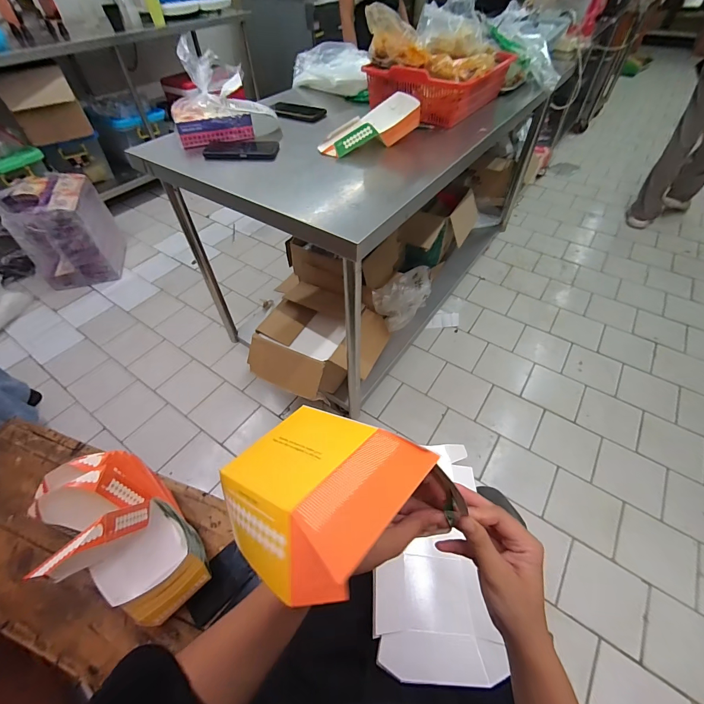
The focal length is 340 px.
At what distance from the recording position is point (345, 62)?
1.193 meters

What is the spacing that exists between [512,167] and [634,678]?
2039mm

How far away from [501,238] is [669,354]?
1067 mm

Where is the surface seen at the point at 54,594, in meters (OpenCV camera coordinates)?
(-0.511, 0.416, 0.588)

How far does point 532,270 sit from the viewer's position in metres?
1.898

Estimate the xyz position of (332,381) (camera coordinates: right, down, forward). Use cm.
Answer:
(-6.2, 9.4, 109.9)

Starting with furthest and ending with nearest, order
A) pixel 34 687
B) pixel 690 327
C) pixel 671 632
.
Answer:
pixel 690 327
pixel 671 632
pixel 34 687

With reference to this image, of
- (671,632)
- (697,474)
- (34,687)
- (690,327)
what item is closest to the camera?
(34,687)

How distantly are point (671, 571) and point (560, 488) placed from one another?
33.5cm

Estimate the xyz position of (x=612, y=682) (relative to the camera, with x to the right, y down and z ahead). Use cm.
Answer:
(65.6, 83.3, 86.2)

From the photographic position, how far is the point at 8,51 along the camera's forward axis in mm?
1750

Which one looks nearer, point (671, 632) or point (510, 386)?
point (671, 632)

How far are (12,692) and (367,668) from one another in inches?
38.48

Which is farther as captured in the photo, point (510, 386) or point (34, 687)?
point (510, 386)

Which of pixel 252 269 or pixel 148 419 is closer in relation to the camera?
pixel 148 419

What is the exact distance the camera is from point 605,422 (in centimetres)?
131.4

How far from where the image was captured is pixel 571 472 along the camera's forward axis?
1.183m

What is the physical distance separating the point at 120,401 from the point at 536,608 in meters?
1.587

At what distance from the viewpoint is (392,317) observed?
110.8 cm

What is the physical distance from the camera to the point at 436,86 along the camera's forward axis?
88.4 cm

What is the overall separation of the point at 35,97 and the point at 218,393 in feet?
6.737

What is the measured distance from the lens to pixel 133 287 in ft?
6.191

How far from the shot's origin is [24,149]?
1993mm
